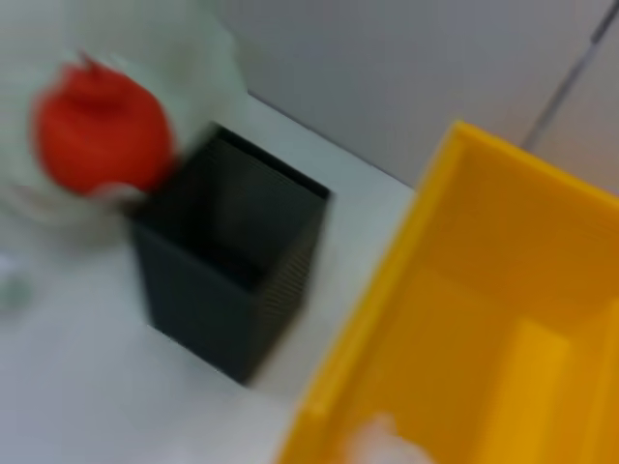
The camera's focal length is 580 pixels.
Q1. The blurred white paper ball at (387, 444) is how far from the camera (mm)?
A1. 327 mm

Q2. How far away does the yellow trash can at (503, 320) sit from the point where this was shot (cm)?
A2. 38.6 cm

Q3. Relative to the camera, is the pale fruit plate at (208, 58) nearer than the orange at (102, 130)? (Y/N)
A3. N

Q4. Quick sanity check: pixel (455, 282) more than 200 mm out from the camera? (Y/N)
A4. Y

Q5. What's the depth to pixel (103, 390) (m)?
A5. 0.328 m

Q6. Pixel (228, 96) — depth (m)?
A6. 0.424 m

